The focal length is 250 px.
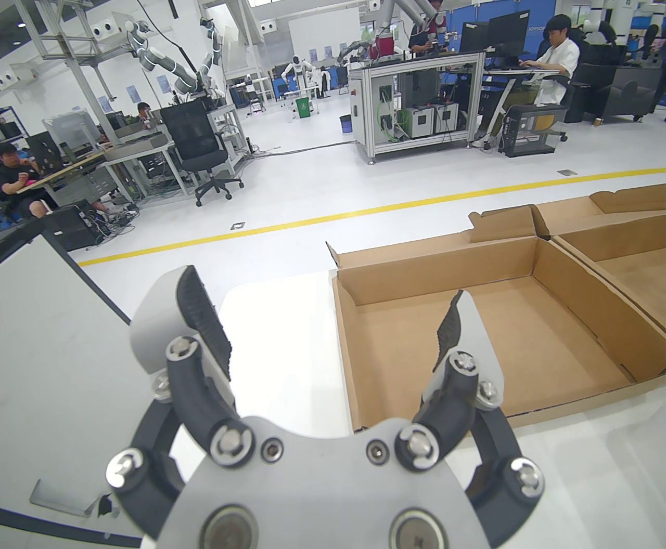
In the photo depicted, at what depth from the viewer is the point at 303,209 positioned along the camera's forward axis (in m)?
2.36

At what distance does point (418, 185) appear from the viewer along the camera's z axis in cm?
231.2

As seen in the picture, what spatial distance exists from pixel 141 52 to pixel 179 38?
1.58m

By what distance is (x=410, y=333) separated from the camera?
0.35 metres

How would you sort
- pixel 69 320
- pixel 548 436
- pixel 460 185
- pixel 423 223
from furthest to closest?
pixel 460 185
pixel 423 223
pixel 69 320
pixel 548 436

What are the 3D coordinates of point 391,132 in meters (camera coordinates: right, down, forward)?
(0.778, -1.694, 2.848)

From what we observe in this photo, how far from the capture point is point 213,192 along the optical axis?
3.16 metres

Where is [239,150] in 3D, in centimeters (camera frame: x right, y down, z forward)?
(-133.1, -199.5, 382.3)

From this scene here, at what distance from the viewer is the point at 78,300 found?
1.407 feet

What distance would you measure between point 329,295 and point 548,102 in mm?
3570

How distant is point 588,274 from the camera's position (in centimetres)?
28.8

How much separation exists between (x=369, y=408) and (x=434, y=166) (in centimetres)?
287.8

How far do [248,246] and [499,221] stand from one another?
1851 millimetres

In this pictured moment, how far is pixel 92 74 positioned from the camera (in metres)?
3.46

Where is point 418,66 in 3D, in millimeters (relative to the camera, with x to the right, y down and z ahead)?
(936, -2100, 2353)

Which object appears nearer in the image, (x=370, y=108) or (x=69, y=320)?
(x=69, y=320)

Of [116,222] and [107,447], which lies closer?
[107,447]

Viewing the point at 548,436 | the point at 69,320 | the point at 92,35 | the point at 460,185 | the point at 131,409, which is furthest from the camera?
the point at 92,35

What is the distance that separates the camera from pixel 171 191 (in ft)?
11.49

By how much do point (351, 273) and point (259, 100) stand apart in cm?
709.0

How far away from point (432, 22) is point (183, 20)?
3.71 m

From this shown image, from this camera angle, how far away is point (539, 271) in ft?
1.21

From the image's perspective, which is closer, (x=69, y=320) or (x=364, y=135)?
(x=69, y=320)
